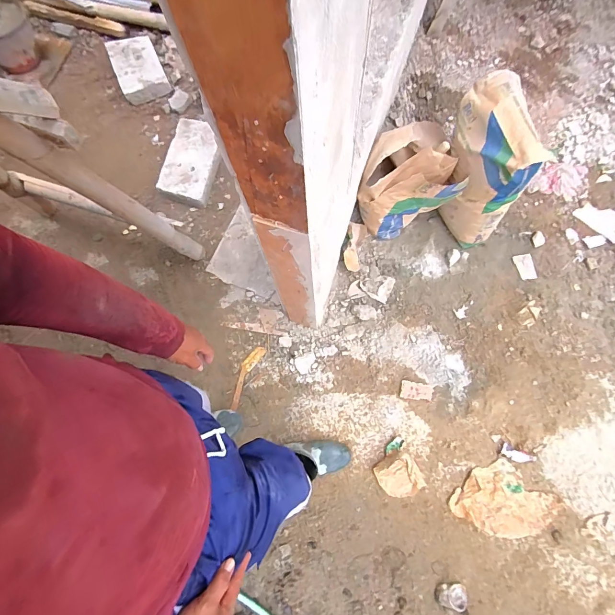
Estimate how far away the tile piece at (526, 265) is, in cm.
143.7
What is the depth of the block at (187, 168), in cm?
147.8
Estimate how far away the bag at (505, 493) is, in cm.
120.3
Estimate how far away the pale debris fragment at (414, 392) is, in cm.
125.8
